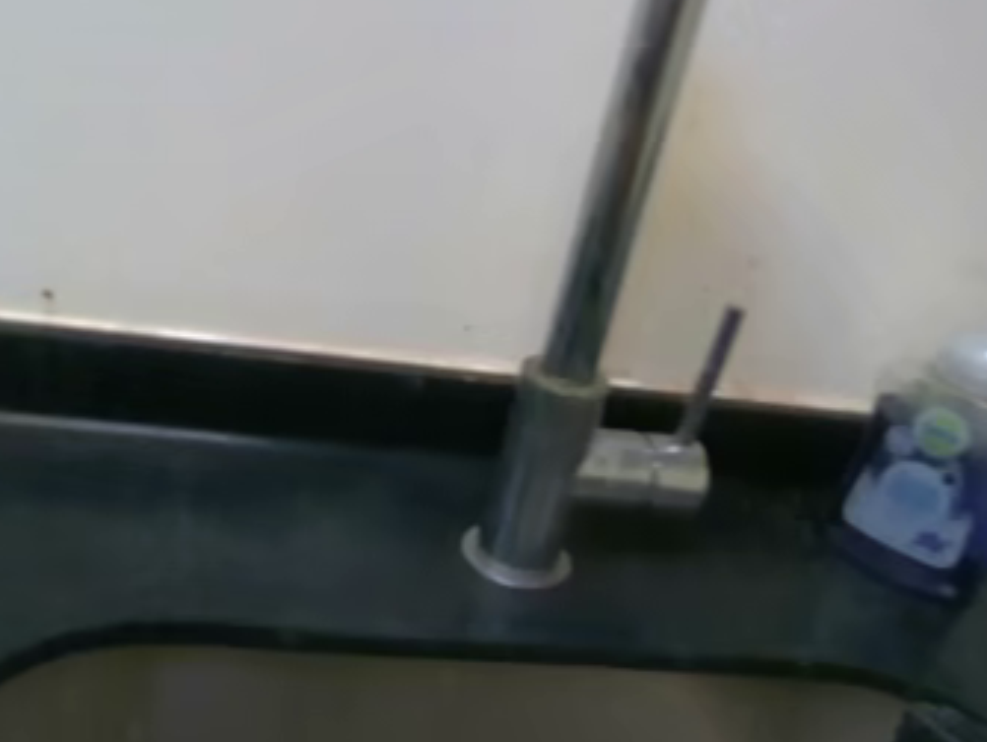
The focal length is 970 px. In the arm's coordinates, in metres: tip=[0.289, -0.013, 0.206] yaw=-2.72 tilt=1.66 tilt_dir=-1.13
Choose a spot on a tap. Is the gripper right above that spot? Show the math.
Tap: at (610, 211)
Spot straight below the gripper: below the image
Offset right in the image ~ 0.057 m
Offset up in the image ~ 0.296 m
Image right, in the arm's axes = (cos(yaw), sin(yaw)) = (cos(-2.72), sin(-2.72)) = (-0.912, -0.409)
Image up, in the arm's axes = (-sin(yaw), cos(yaw)) = (0.409, -0.912)
Move = offset right * image right + offset up * image up = 0.057 * (-0.912, -0.409) + 0.296 * (0.409, -0.912) = (0.069, -0.293) m
New position = tip + move = (0.289, -0.013) + (0.069, -0.293) = (0.358, -0.306) m
Length of the move = sqrt(0.069**2 + (-0.293)**2) = 0.301 m
Lined up (within 0.02 m)? 0.301 >= 0.02, so no
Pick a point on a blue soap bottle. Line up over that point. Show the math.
Blue soap bottle: at (941, 474)
Spot straight below the gripper: below the image
Offset right in the image ~ 0.247 m
Offset up in the image ~ 0.332 m
Image right, in the arm's axes = (cos(yaw), sin(yaw)) = (cos(-2.72), sin(-2.72)) = (-0.912, -0.409)
Image up, in the arm's axes = (-sin(yaw), cos(yaw)) = (0.409, -0.912)
Move = offset right * image right + offset up * image up = 0.247 * (-0.912, -0.409) + 0.332 * (0.409, -0.912) = (-0.089, -0.404) m
New position = tip + move = (0.289, -0.013) + (-0.089, -0.404) = (0.200, -0.417) m
Length of the move = sqrt((-0.089)**2 + (-0.404)**2) = 0.414 m
Lined up to begin with (within 0.02 m)? 0.414 >= 0.02, so no
